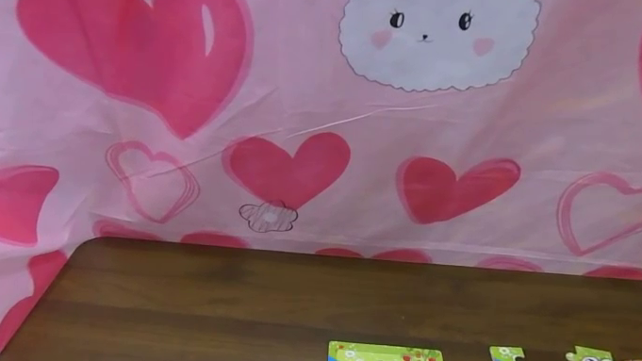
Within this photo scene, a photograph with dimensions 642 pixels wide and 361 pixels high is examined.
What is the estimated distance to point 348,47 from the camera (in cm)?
45.4

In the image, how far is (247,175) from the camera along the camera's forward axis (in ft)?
1.884

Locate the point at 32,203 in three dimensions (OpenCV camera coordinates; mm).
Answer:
(-398, 35, 573)

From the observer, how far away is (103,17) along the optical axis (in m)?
0.440

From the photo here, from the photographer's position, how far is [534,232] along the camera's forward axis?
25.52 inches

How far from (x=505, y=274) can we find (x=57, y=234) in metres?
0.685

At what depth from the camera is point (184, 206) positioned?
628mm

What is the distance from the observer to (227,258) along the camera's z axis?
0.709 metres

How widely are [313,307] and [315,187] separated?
196 millimetres

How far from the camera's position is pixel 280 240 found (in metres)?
0.693

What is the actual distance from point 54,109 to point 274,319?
0.405 meters

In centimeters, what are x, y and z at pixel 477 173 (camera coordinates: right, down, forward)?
(19.5, -0.8, 57.0)

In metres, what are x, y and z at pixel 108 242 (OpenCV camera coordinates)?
(-0.363, 0.117, 0.713)

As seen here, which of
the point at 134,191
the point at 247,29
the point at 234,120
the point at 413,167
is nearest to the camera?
the point at 247,29

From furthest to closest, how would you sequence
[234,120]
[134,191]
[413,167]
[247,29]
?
[134,191], [413,167], [234,120], [247,29]

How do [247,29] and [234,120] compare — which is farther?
[234,120]

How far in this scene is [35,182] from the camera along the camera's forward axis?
0.555m

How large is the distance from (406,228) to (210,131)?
0.325 m

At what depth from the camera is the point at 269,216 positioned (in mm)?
637

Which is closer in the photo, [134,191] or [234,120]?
[234,120]

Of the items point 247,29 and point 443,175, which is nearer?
point 247,29

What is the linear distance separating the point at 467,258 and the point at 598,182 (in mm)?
211

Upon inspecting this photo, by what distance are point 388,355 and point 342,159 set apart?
0.291 meters
